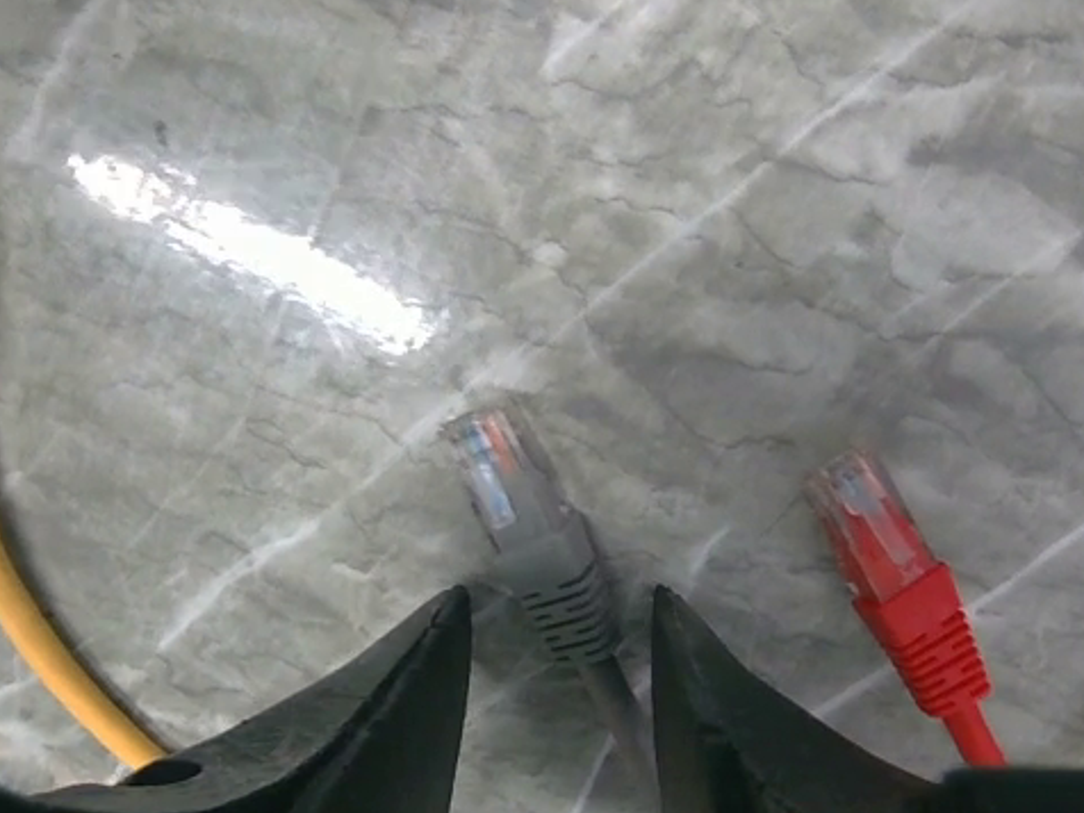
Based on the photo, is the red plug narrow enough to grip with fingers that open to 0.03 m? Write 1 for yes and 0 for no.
1
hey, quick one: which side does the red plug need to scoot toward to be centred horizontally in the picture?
left
